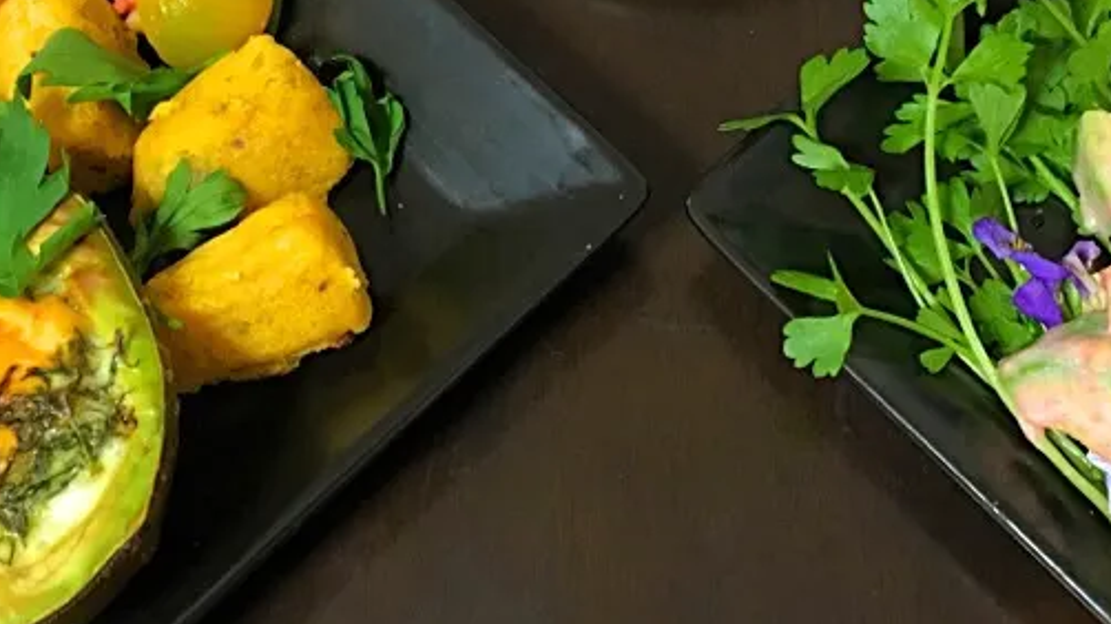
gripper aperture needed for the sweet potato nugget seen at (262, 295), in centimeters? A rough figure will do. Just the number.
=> 3
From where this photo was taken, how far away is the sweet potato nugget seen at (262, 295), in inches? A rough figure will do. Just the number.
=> 20
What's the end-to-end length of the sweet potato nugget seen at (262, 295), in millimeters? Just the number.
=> 43
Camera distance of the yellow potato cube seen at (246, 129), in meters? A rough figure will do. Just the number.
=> 0.54
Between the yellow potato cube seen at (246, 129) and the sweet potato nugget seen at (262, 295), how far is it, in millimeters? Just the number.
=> 40
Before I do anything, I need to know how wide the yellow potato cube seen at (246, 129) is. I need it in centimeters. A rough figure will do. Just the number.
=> 4
